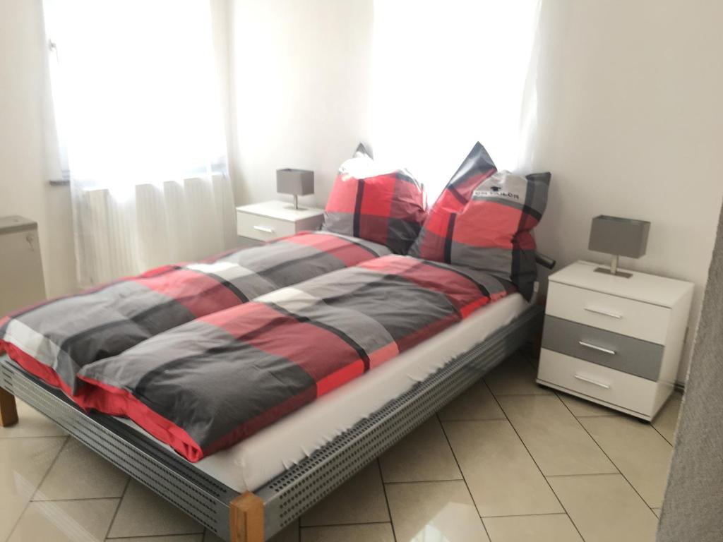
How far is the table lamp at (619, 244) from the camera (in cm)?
252.9
